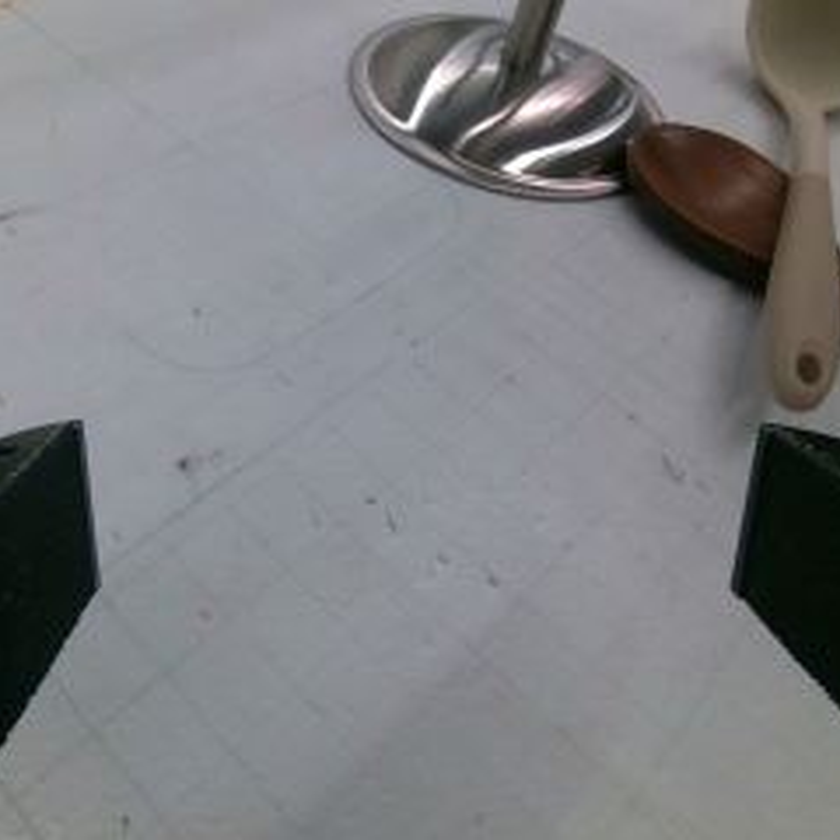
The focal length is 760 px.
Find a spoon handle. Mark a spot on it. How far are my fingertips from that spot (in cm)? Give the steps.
Where the fingertips would meet: pixel (404, 470), depth ≈ 11.4 cm
Spoon handle: pixel (799, 323), depth ≈ 23.5 cm
Ahead = object depth - fingertip depth = 23.5 - 11.4 = 12.1 cm
Right of the fingertips ≈ 13.4 cm
Down from the fingertips ≈ -3.7 cm
Distance = √(ahead² + right² + down²) = √(12.1² + 13.4² + (-3.7)²) = 18.4 cm
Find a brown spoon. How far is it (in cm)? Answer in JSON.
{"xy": [708, 183], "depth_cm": 30.7}
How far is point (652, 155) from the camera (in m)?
0.313
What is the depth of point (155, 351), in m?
0.233
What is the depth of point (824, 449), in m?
0.082
